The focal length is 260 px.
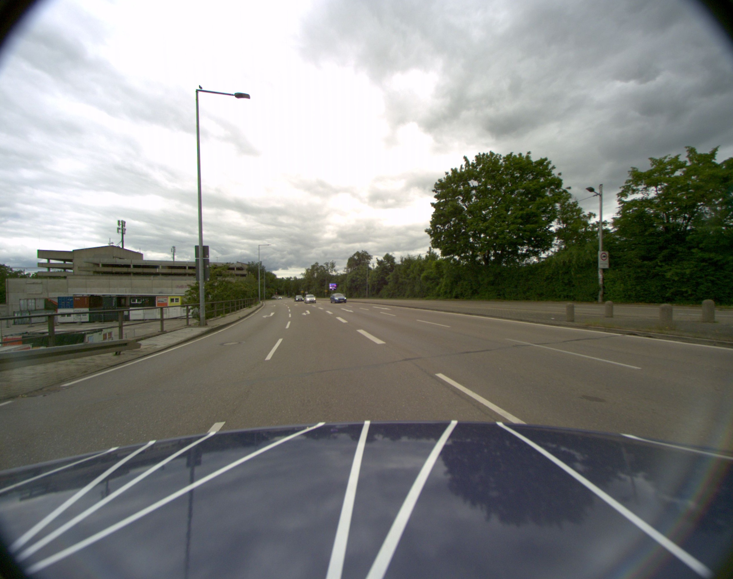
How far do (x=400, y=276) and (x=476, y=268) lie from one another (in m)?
18.9

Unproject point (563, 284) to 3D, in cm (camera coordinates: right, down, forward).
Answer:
(1595, -62, 2098)

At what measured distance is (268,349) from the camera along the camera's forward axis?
8030 mm

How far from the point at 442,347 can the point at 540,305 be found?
58.0 ft

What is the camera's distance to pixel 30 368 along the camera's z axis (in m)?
4.85

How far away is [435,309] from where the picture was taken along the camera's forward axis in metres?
18.7

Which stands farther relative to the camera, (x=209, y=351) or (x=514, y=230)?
(x=514, y=230)

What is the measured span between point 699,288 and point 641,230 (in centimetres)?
442

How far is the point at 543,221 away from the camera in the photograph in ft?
70.5

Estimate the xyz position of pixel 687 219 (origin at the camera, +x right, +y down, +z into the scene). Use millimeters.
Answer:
(20390, -4613, 16398)

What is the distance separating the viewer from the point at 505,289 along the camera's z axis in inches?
1059

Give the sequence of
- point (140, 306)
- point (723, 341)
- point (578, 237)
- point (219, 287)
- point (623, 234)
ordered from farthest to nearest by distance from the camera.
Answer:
point (140, 306)
point (219, 287)
point (578, 237)
point (623, 234)
point (723, 341)

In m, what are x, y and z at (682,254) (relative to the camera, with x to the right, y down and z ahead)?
(18.26, -2.18, 14.95)

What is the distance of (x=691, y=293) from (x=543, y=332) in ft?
43.7

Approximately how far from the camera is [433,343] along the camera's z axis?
7.83m

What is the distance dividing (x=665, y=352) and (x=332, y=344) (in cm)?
838

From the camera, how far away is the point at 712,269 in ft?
45.6

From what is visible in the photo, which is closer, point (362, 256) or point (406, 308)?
point (406, 308)

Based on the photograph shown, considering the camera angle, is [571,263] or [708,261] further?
[571,263]

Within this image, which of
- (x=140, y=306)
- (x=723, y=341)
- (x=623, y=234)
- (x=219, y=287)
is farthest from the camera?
(x=140, y=306)

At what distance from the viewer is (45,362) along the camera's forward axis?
5117 millimetres

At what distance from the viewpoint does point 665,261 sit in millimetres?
16350

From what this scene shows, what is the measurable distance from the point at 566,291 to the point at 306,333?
2117cm
